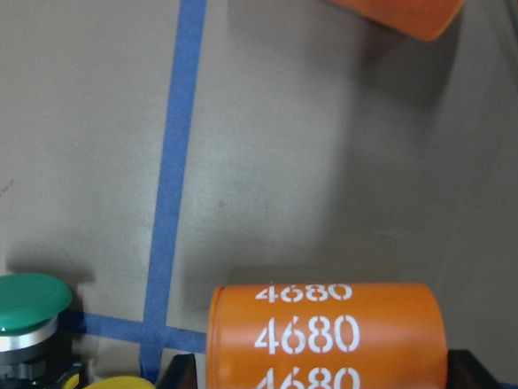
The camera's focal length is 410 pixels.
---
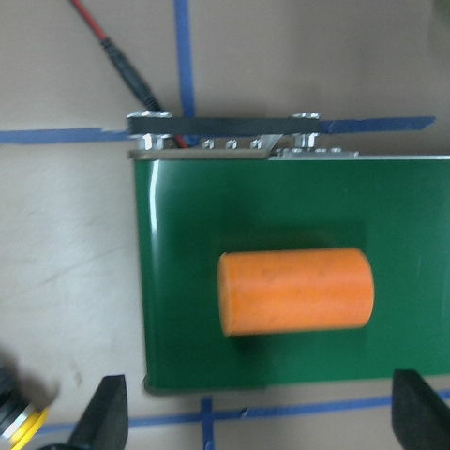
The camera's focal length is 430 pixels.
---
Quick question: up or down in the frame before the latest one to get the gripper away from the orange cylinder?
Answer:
down
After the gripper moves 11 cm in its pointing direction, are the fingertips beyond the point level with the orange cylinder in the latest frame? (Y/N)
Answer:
Y
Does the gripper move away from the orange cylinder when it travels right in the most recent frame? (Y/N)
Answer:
N
